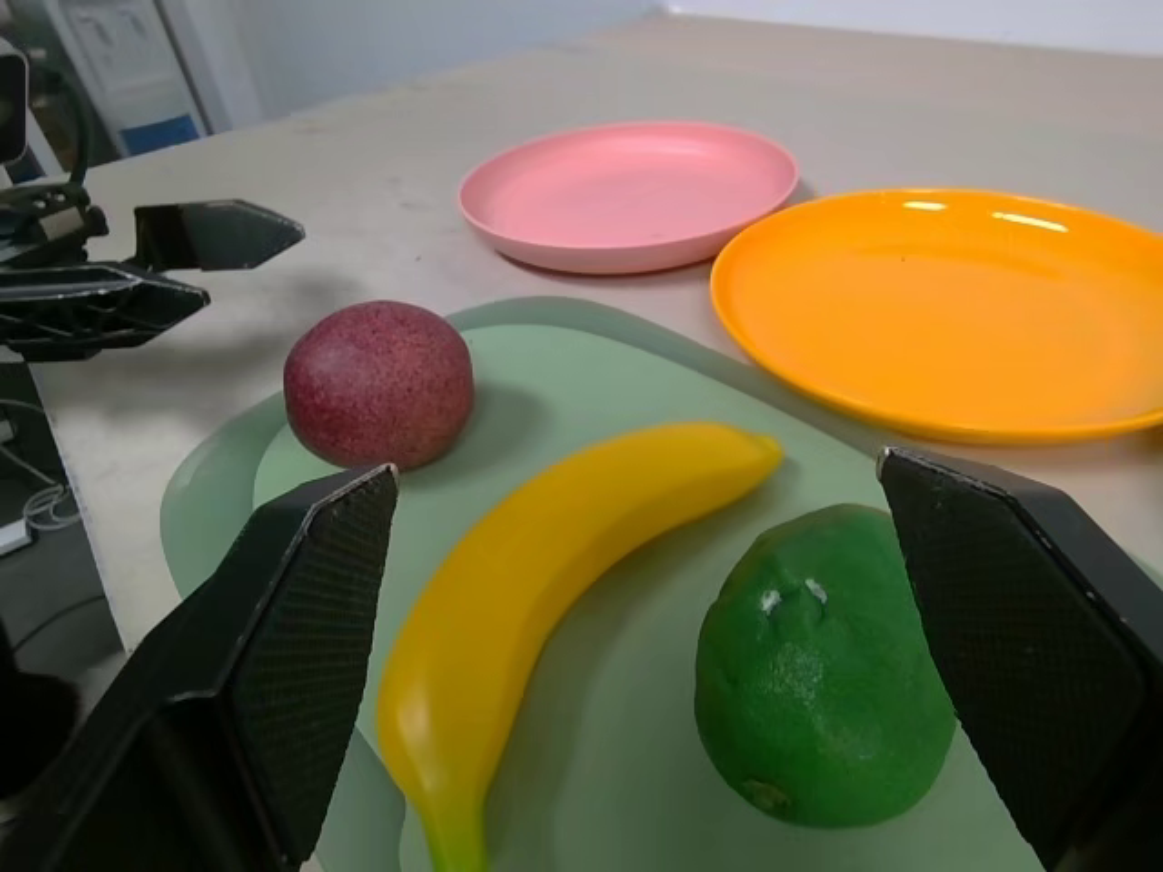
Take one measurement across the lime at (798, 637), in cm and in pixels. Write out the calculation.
Actual size: about 6.0 cm
Edge pixels: (764, 533), (861, 826)
Apparent size = sqrt((861 - 764)^2 + (826 - 533)^2) = 309 px
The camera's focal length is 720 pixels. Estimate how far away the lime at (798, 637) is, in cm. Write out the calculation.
Distance from the camera = focal length * actual size / apparent size = 720 * 6.0 / 309 = 14.0 cm
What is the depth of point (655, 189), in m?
0.452
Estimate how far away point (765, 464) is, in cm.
22.5
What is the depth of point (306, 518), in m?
0.073
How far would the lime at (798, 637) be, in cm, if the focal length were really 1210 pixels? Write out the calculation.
Distance from the camera = focal length * actual size / apparent size = 1210 * 6.0 / 309 = 23.5 cm
